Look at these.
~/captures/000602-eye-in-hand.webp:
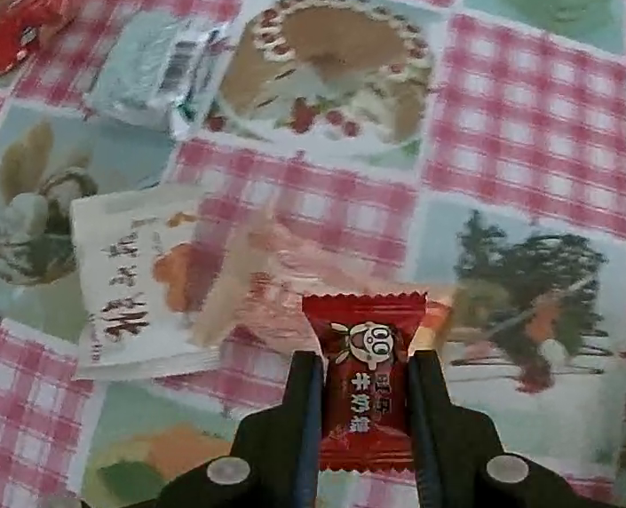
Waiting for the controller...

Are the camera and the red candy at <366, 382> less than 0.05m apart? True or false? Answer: false
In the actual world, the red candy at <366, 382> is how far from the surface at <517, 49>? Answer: about 0.255m
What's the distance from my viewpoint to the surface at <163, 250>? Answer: about 0.230m
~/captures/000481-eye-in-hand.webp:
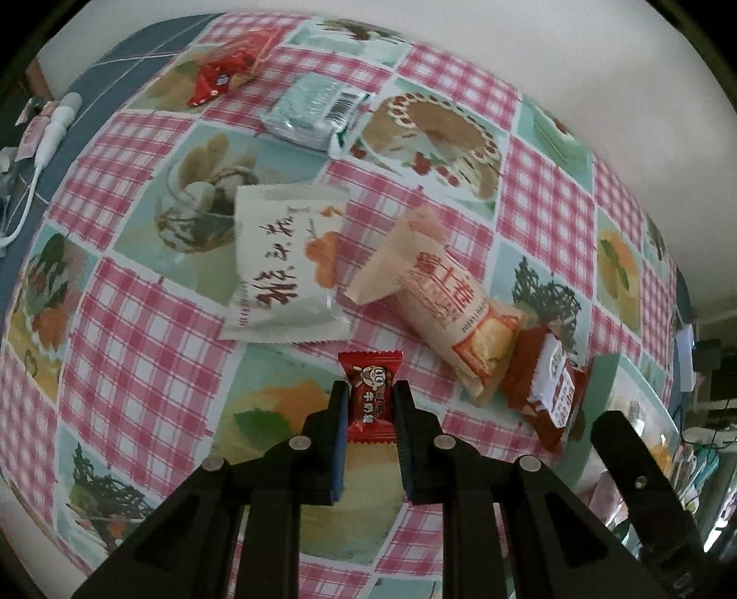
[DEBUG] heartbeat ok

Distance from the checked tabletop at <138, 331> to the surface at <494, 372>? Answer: about 0.200m
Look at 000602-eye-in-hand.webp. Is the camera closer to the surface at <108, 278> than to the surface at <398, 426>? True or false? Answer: false
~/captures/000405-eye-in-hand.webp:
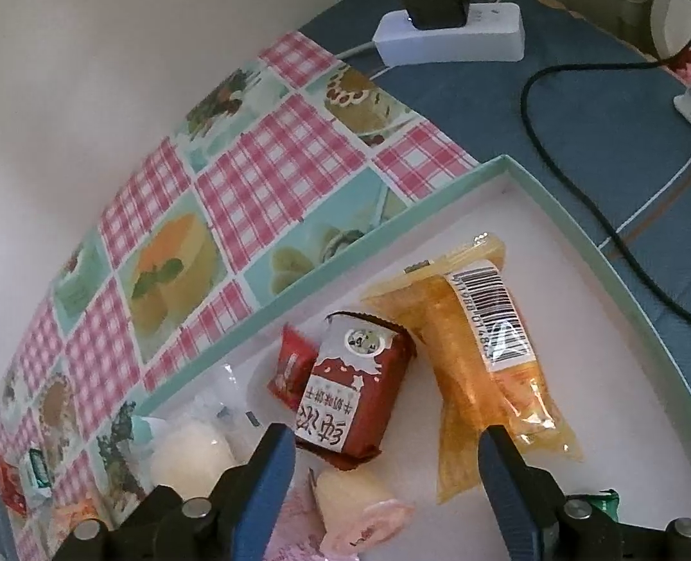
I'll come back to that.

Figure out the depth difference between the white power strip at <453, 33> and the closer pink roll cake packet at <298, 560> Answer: about 0.090m
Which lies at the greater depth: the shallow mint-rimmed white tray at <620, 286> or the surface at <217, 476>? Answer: the surface at <217, 476>
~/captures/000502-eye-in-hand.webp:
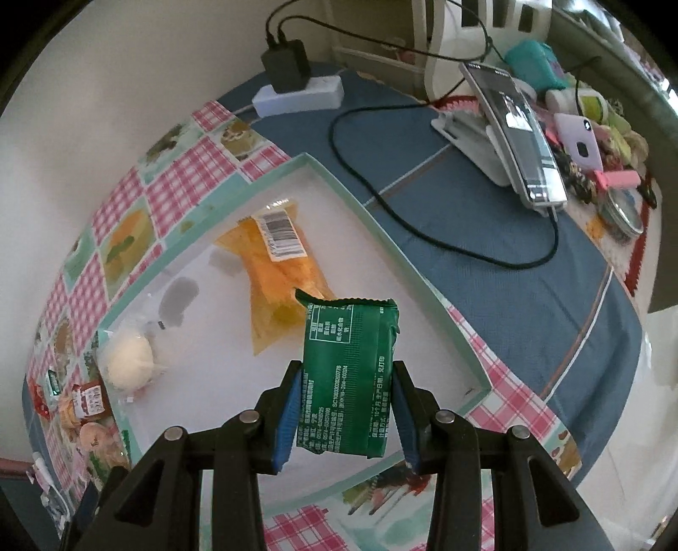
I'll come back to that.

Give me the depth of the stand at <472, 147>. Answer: about 0.204m
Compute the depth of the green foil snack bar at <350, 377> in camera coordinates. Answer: about 0.105m
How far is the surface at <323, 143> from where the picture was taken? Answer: about 0.236m
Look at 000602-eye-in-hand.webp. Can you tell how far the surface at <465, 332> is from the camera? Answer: about 0.237m
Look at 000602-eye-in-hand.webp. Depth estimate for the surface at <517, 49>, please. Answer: about 0.290m
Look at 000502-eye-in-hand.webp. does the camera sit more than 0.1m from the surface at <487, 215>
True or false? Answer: true
